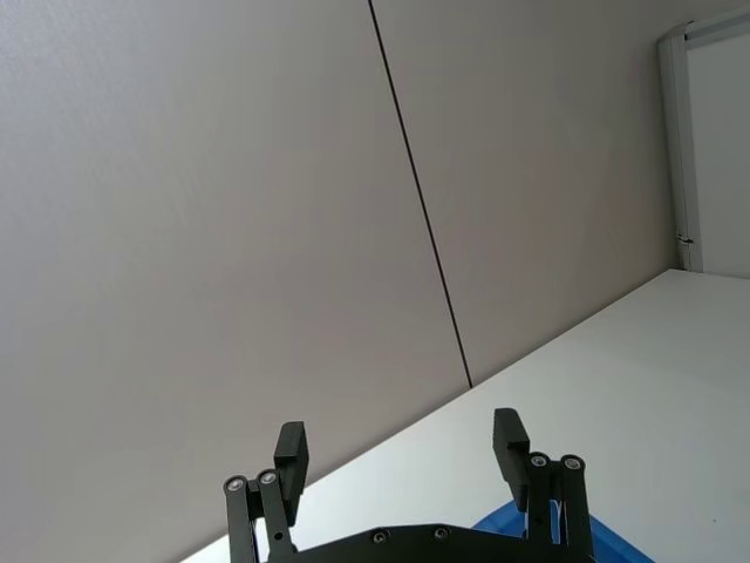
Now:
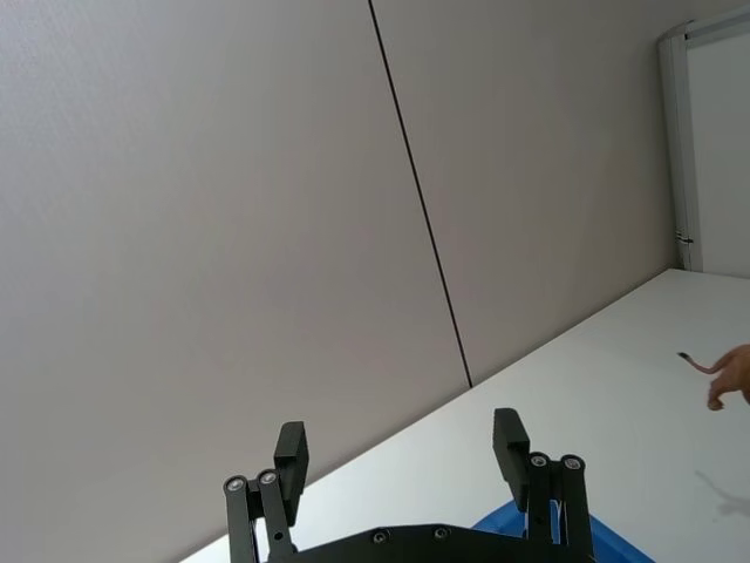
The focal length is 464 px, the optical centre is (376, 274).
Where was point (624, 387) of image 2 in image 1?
[624, 387]
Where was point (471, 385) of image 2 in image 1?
[471, 385]
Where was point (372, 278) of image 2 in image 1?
[372, 278]
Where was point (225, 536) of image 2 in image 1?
[225, 536]
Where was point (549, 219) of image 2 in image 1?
[549, 220]
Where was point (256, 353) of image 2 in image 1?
[256, 353]
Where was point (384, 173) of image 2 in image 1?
[385, 173]
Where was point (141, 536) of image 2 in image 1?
[141, 536]
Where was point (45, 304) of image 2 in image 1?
[45, 304]
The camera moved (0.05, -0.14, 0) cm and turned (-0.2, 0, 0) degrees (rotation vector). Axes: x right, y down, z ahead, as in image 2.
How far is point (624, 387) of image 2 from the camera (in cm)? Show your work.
Same point in image 1: (624, 387)
Lens distortion: small
Without the rotation = (624, 387) rotated by (0.2, 0, 0) degrees = (624, 385)
Parallax in y = 385 - 387 = -2 px, too small to triangulate
Estimated depth ≈ 52.3 cm
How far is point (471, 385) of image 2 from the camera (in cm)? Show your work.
Same point in image 1: (471, 385)
Lens distortion: small
Without the rotation = (471, 385) rotated by (0.2, 0, 0) degrees = (471, 383)
Parallax in y = 383 - 385 = -2 px, too small to triangulate
Estimated depth ≈ 61.3 cm
